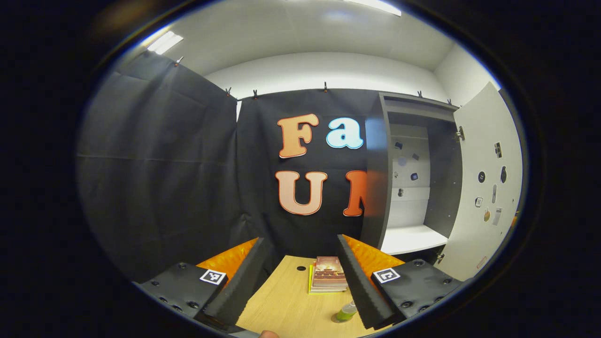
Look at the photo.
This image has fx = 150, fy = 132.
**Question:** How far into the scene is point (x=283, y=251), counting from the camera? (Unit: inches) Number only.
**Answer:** 40

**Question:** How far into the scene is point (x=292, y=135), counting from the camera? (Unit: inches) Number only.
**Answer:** 39

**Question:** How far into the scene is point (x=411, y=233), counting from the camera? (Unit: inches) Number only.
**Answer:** 20

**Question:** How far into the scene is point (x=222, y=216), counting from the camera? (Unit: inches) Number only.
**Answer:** 34

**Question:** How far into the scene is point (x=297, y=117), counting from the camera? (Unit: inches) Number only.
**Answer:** 39

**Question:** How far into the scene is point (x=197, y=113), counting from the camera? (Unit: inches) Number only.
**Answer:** 26

